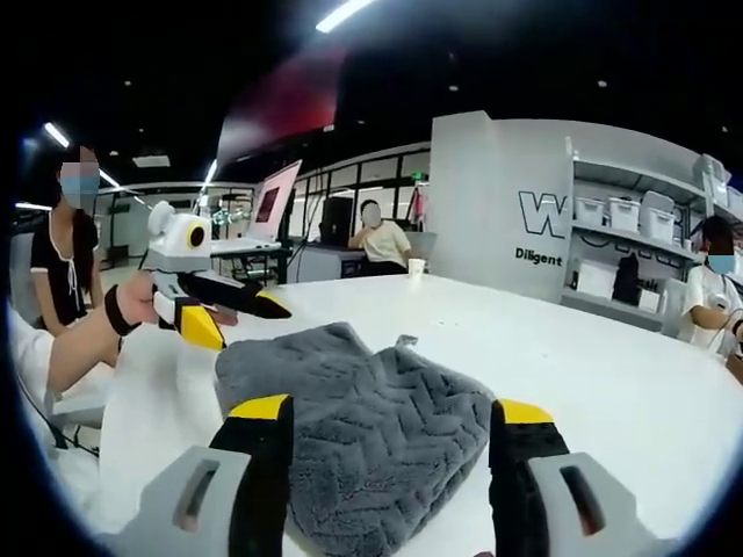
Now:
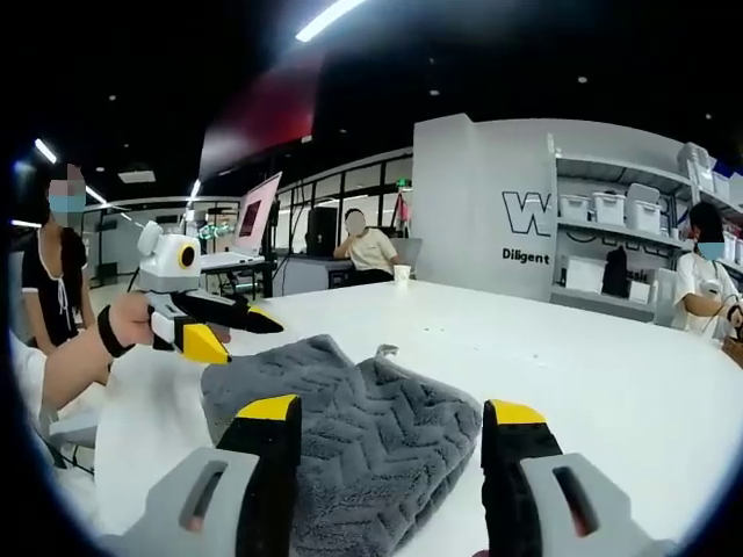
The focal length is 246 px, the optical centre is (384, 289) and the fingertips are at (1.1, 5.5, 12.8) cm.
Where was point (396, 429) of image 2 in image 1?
[416, 417]
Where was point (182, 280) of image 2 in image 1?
[190, 260]
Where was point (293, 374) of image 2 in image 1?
[311, 360]
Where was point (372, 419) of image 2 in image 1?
[392, 406]
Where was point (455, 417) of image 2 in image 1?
[473, 409]
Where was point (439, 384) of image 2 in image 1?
[458, 375]
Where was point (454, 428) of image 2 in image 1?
[471, 419]
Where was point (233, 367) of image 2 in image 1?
[249, 351]
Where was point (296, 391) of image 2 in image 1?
[315, 377]
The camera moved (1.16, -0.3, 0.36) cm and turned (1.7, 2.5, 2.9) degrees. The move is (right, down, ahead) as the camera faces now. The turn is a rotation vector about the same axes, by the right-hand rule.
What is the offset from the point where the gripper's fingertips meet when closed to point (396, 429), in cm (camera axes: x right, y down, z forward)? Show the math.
Match in image 1: (416, 417)
Lens distortion: too large to triangulate
Depth ~ 14.3 cm
Right of the camera ~ 0.8 cm
Down from the camera ~ 9.2 cm
From the fingertips = (right, down, depth) - fingertips = (0.8, 9.2, 14.3) - (1.1, 5.5, 12.8) = (-0.3, 3.7, 1.5) cm
Between the fingers? no
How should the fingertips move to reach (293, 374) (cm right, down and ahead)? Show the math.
Match in image 1: (311, 360)
Lens distortion: small
Corrected for the turn = (311, 360) rotated by (-1.7, -2.5, -2.9) degrees = (302, 373)
Disparity in x = 302 - 293 = 9 px, too small to triangulate
Depth ~ 22.4 cm
Right of the camera ~ -9.2 cm
Down from the camera ~ 8.5 cm
From the fingertips = (right, down, depth) - fingertips = (-9.2, 8.5, 22.4) - (1.1, 5.5, 12.8) = (-10.3, 3.0, 9.6) cm
Between the fingers? no
